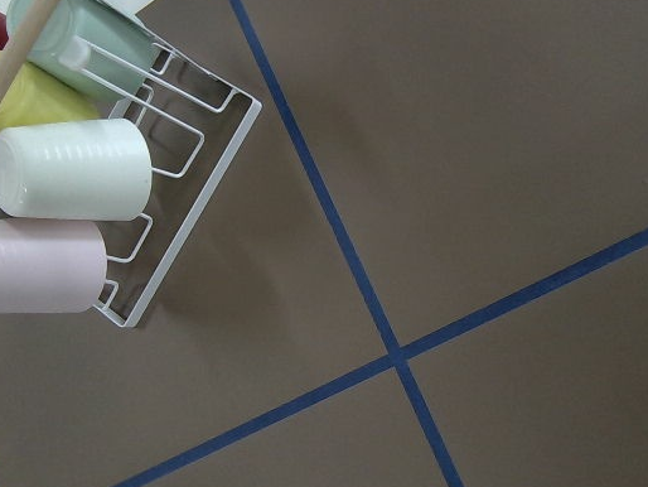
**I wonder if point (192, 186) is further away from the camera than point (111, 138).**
yes

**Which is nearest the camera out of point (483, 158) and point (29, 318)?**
point (483, 158)

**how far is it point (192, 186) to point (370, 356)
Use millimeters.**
~213 millimeters

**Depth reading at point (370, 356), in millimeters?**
~437 millimeters

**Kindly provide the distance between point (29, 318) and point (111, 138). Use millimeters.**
~249 millimeters

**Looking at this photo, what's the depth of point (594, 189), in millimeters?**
~392 millimeters

